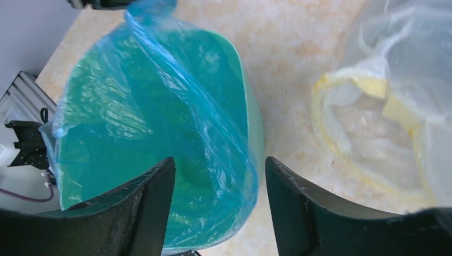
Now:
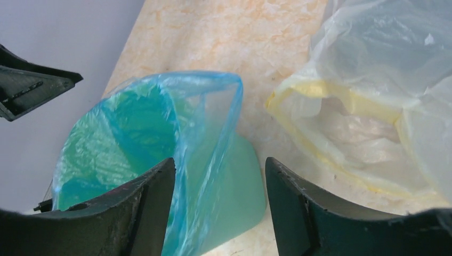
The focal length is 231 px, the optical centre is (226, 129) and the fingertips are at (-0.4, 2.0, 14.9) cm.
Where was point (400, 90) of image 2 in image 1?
[434, 105]
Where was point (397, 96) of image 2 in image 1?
[428, 109]
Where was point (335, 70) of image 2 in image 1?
[390, 70]
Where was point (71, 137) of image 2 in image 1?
[76, 76]
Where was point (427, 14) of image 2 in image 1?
out of view
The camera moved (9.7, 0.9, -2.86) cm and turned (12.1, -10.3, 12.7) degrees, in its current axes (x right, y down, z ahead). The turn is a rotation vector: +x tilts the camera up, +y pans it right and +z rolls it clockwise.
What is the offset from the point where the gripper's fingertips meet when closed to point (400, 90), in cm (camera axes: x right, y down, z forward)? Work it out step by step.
Match in image 1: (434, 105)
Lens distortion: small
With the camera's turn undone = (434, 105) rotated by (-12.1, 10.3, -12.7) degrees = (510, 95)
Parallax in x = 510 − 400 = 110 px
Pixels from centre = 510 − 226 = 284 px
Depth = (focal length × move right − pixels from centre × move ahead) ÷ parallax = (231 × 9.7 − 284 × (-2.86)) ÷ 110 = (2240.7 − (-812.24)) ÷ 110 = 3052.94 ÷ 110 = 27.8 cm
Right of the camera ≈ 21.2 cm
Down from the camera ≈ -4.8 cm
From the fingertips = (right, down, depth) − fingertips = (21.2, -4.8, 27.8) − (-0.4, 2.0, 14.9) = (21.6, -6.8, 12.9) cm
Would the fingertips close on that exact spot? no
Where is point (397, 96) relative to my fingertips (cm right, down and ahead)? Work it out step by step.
Match in image 1: (428, 109)
Lens distortion: small
With the camera's turn undone = (428, 109) rotated by (-12.1, 10.3, -12.7) degrees = (504, 101)
Parallax in x = 504 − 397 = 107 px
Pixels from centre = 504 − 226 = 278 px
Depth = (focal length × move right − pixels from centre × move ahead) ÷ parallax = (231 × 9.7 − 278 × (-2.86)) ÷ 107 = (2240.7 − (-795.08)) ÷ 107 = 3035.78 ÷ 107 = 28.4 cm
Right of the camera ≈ 21.3 cm
Down from the camera ≈ -4.2 cm
From the fingertips = (right, down, depth) − fingertips = (21.3, -4.2, 28.4) − (-0.4, 2.0, 14.9) = (21.7, -6.2, 13.5) cm
Would the fingertips close on that exact spot? no
